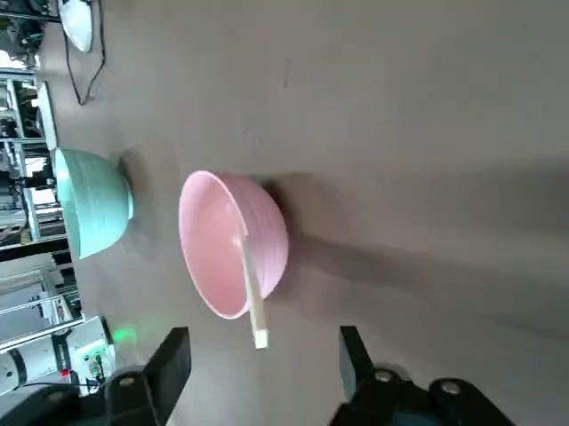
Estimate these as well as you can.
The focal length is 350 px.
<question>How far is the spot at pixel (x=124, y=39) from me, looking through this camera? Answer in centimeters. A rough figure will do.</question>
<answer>53 cm</answer>
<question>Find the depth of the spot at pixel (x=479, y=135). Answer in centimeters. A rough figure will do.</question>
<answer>16 cm</answer>
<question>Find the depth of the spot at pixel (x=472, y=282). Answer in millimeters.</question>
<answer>175 mm</answer>
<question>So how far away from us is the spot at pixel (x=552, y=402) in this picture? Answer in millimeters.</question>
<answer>157 mm</answer>
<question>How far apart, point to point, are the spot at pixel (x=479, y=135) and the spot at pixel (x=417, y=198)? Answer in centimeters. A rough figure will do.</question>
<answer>5 cm</answer>
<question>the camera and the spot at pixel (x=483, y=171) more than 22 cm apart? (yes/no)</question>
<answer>no</answer>
